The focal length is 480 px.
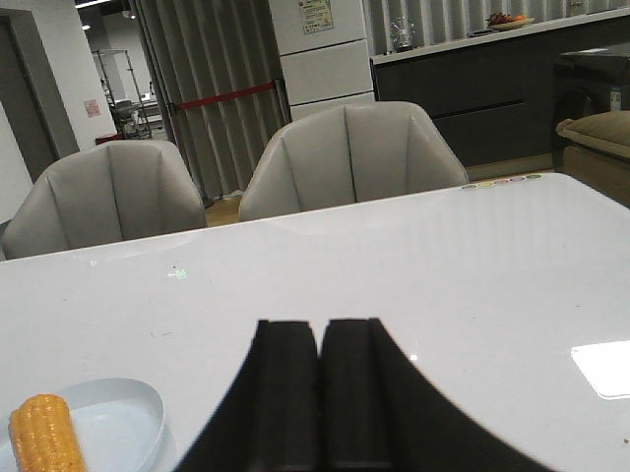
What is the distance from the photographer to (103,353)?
0.557 m

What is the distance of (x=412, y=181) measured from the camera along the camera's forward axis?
1.006 m

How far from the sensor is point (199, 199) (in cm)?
113.4

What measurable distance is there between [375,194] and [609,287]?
1.945 feet

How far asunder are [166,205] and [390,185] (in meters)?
0.537

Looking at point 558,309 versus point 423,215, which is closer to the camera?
point 558,309

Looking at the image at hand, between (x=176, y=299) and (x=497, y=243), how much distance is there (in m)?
0.435

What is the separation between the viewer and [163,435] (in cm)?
40.9

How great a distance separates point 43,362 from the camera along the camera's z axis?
1.846 feet

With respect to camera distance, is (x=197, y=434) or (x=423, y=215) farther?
(x=423, y=215)

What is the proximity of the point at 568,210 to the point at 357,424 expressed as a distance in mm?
719

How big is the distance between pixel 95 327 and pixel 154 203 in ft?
2.047

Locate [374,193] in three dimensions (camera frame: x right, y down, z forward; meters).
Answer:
(0.136, -0.069, 1.053)

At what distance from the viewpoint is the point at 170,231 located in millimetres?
1178

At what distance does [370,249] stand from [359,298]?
0.146 metres

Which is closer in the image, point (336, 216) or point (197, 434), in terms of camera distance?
point (197, 434)

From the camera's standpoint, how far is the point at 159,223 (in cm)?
120.6

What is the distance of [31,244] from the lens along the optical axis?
3.777ft

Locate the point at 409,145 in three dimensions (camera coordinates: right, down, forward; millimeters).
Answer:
(203, -165, 1006)

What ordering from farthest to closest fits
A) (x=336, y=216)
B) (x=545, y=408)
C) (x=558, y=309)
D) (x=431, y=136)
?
(x=431, y=136)
(x=336, y=216)
(x=558, y=309)
(x=545, y=408)

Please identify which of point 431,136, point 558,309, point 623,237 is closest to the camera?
point 558,309

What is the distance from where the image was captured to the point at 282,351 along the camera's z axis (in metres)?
0.103

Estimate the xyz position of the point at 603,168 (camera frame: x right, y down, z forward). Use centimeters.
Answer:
(81.4, -15.7, 136.4)
